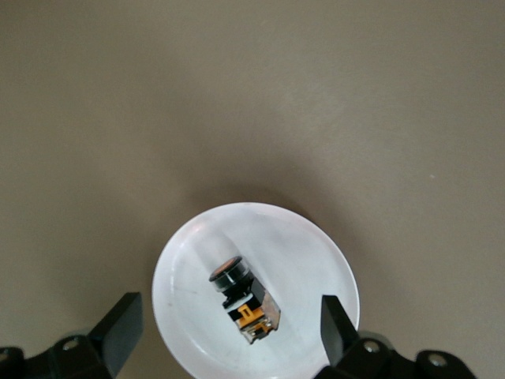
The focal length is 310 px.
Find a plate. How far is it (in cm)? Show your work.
Location: (289, 254)
Edges: (152, 290), (357, 290)
Size in the image = 357 - 152 = 205 px
True size: about 18.2 cm
Distance = focal length * true size / size in the image = 310 * 18.2 / 205 = 27.5 cm
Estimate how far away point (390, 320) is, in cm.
26.7
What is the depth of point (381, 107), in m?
0.250
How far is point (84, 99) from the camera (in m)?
0.289
